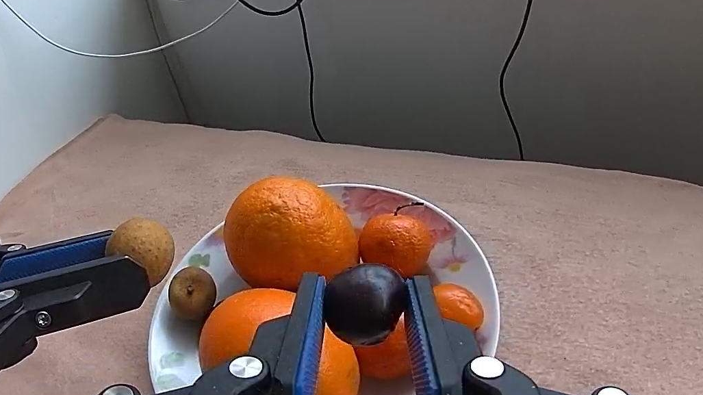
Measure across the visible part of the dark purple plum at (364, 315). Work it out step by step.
Actual span ~ 2.3 cm
Opposite edges: (364, 263), (364, 346)
Apparent span = 346 - 263 = 83 px
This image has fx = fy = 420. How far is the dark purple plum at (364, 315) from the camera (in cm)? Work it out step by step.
Distance = focal length * actual span / apparent span = 420 * 2.3 / 83 = 11.6 cm
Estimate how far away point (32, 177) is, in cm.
39.7
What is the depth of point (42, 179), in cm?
39.9
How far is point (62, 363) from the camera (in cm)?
21.0
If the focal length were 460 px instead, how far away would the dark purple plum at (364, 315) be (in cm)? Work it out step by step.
Distance = focal length * actual span / apparent span = 460 * 2.3 / 83 = 12.7 cm
